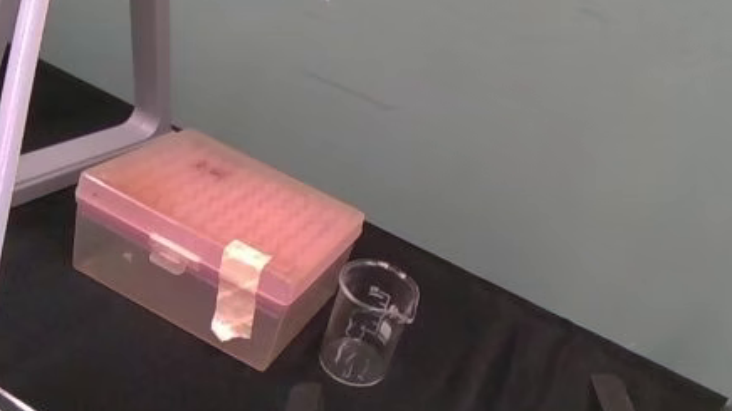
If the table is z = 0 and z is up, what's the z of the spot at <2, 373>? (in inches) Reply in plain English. Its height is 0.0in.
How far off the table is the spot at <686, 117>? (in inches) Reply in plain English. Its height is 3.6in.
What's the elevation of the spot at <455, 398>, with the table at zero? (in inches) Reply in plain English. Its height is 0.0in.
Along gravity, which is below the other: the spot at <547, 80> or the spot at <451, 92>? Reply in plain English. It's the spot at <451, 92>.
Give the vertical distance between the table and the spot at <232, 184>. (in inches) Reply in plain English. Its height is 2.0in.
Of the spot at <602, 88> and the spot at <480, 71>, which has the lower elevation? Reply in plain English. It's the spot at <480, 71>.
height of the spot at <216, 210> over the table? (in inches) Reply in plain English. It's 2.0in up.
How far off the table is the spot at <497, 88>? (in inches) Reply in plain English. It's 1.7in up.
